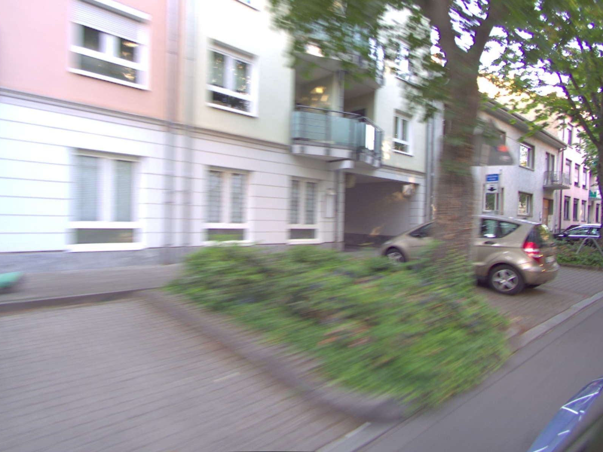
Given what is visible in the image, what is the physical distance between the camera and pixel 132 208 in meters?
8.11

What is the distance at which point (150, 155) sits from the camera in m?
8.13

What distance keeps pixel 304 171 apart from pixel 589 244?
11.0 meters

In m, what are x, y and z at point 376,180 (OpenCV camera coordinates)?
(3.48, -2.07, 17.79)

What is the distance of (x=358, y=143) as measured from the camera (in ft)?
39.7

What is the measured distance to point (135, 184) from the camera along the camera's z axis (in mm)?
8143

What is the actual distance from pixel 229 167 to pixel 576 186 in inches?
1385

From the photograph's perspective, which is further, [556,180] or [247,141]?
[556,180]

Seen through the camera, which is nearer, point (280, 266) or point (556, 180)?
point (280, 266)

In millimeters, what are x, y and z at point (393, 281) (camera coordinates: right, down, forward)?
(1952, 1155, 8221)

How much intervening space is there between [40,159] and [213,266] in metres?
4.31

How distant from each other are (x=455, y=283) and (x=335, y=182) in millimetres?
5098

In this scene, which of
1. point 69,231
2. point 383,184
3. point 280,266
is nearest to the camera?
point 280,266

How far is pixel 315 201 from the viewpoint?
40.1 ft

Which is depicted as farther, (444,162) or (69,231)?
(69,231)

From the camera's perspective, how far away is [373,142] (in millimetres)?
12698

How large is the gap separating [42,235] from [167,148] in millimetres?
3086

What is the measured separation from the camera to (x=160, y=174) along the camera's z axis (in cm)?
831

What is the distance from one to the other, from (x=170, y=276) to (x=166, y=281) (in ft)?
1.71

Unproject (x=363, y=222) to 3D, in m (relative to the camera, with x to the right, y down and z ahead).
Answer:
(2.99, -0.15, 18.51)

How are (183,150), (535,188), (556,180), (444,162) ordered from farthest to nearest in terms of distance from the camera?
(556,180), (535,188), (183,150), (444,162)

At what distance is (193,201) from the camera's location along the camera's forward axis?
8.91 m

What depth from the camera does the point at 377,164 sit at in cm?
1332
